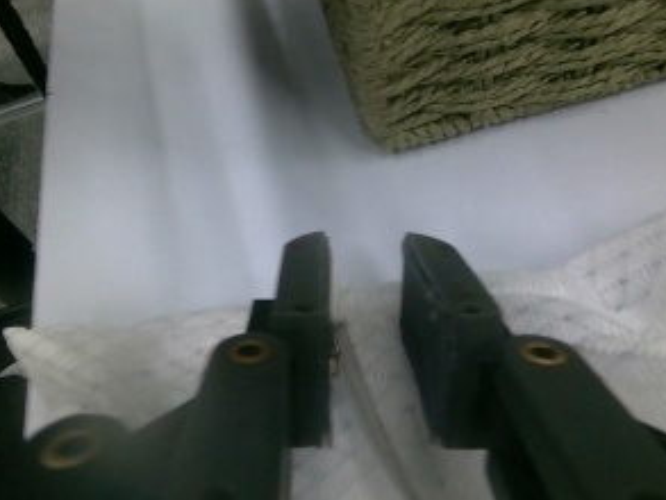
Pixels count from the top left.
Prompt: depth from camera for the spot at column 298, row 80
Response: about 0.172 metres

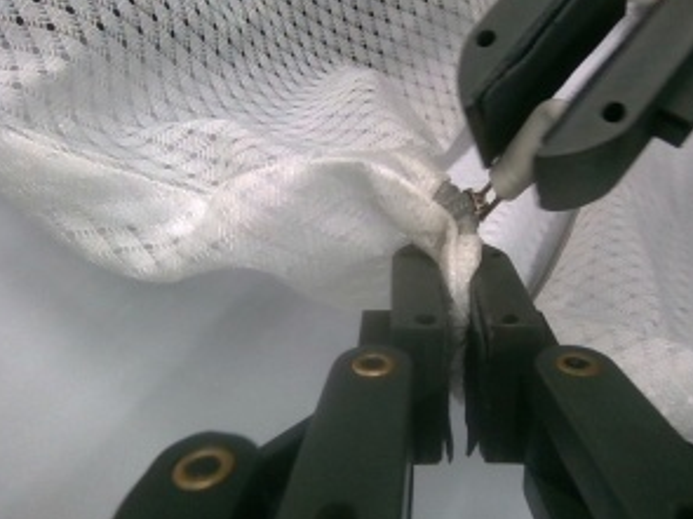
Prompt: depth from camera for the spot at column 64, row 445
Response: about 0.137 metres

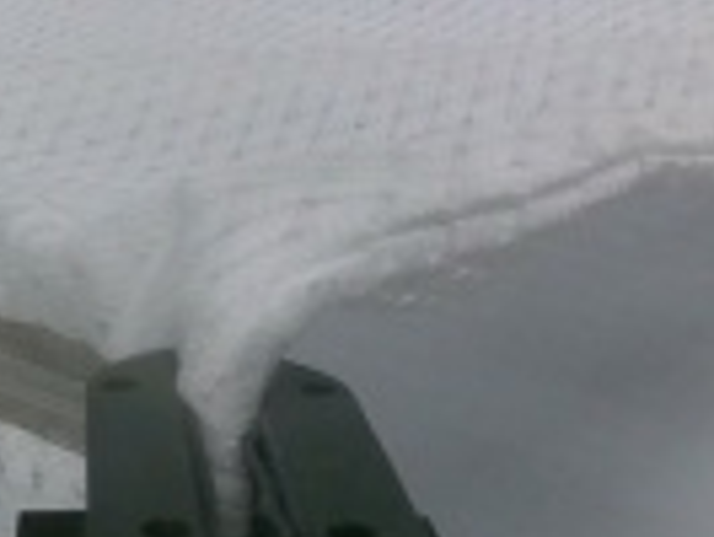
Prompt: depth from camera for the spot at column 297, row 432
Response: about 0.095 metres

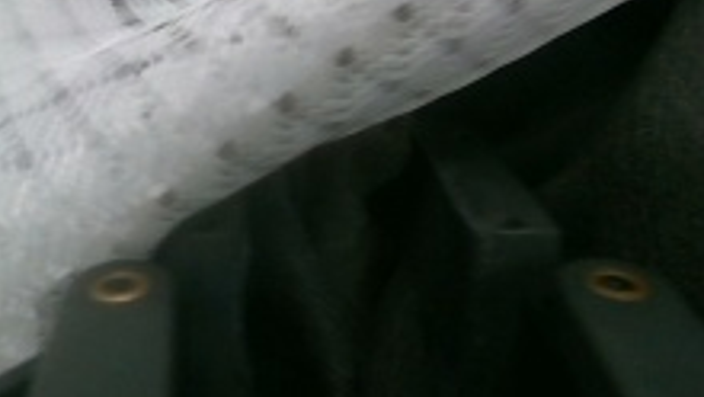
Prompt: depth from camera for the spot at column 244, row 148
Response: about 0.096 metres

